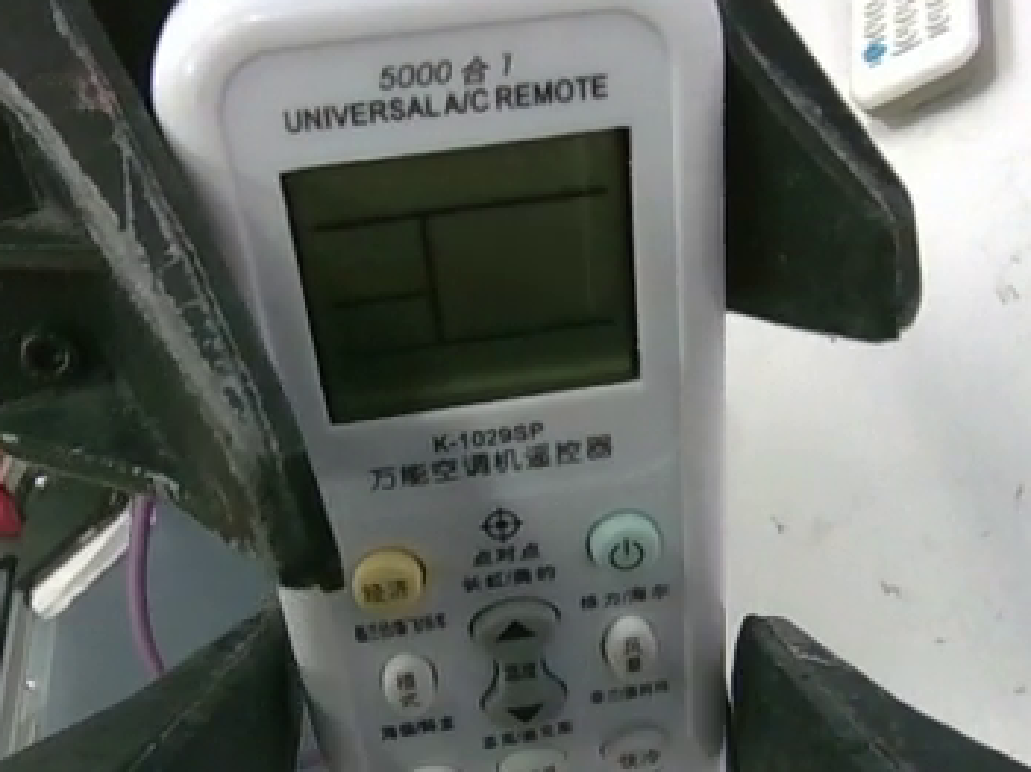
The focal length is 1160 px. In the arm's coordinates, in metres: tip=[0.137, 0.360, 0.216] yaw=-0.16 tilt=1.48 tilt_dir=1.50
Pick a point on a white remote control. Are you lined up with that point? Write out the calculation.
White remote control: pixel (447, 142)
Where the gripper would land if it went straight down: (514, 643)
Offset right in the picture ~ 0.045 m, after correcting for the viewing angle (in raw pixels, the point is left of the landing spot)
Offset up in the picture ~ 0.012 m
Picture right, in the arm's axes = (cos(yaw), sin(yaw)) = (cos(-0.16), sin(-0.16)) = (0.987, -0.159)
Picture up, in the arm's axes = (-sin(yaw), cos(yaw)) = (0.159, 0.987)
Move = offset right * picture right + offset up * picture up = 0.045 * (0.987, -0.159) + 0.012 * (0.159, 0.987) = (0.046, 0.005) m
New position = tip + move = (0.137, 0.360) + (0.046, 0.005) = (0.183, 0.365) m
Length of the move = sqrt(0.046**2 + 0.005**2) = 0.046 m
Lined up (within 0.02 m)? 0.046 >= 0.02, so no
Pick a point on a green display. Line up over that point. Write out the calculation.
Green display: pixel (468, 274)
Where the gripper would land if it went straight down: (514, 643)
Offset right in the picture ~ 0.038 m, after correcting for the viewing angle (in raw pixels, the point is left of the landing spot)
Offset up in the picture ~ 0.008 m
Picture right, in the arm's axes = (cos(yaw), sin(yaw)) = (cos(-0.16), sin(-0.16)) = (0.987, -0.159)
Picture up, in the arm's axes = (-sin(yaw), cos(yaw)) = (0.159, 0.987)
Move = offset right * picture right + offset up * picture up = 0.038 * (0.987, -0.159) + 0.008 * (0.159, 0.987) = (0.039, 0.002) m
New position = tip + move = (0.137, 0.360) + (0.039, 0.002) = (0.176, 0.362) m
Length of the move = sqrt(0.039**2 + 0.002**2) = 0.039 m
Already lined up (within 0.02 m)? 0.039 >= 0.02, so no
